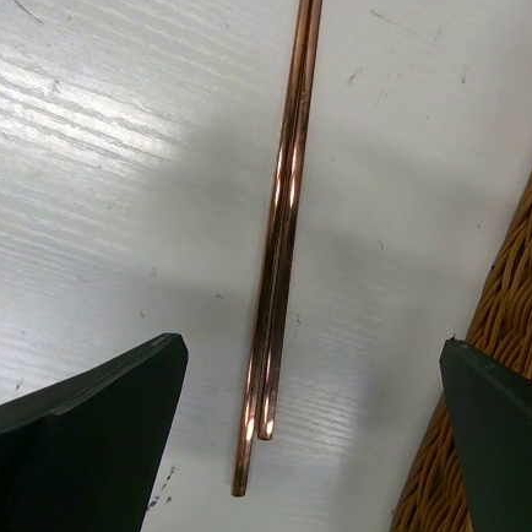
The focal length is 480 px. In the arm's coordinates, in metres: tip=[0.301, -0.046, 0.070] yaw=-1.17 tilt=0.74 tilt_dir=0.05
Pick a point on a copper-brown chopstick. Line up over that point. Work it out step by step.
Copper-brown chopstick: at (259, 353)
Spot straight below the gripper: (274, 308)
Offset right in the picture ~ -0.007 m
Offset up in the picture ~ -0.020 m
Picture right, in the arm's axes = (cos(yaw), sin(yaw)) = (cos(-1.17), sin(-1.17)) = (0.390, -0.921)
Picture up, in the arm's axes = (-sin(yaw), cos(yaw)) = (0.921, 0.390)
Move = offset right * picture right + offset up * picture up = -0.007 * (0.390, -0.921) + (-0.020) * (0.921, 0.390) = (-0.021, -0.001) m
New position = tip + move = (0.301, -0.046) + (-0.021, -0.001) = (0.280, -0.047) m
Length of the move = sqrt((-0.021)**2 + (-0.001)**2) = 0.021 m
Lined up already (within 0.02 m)? 0.021 >= 0.02, so no
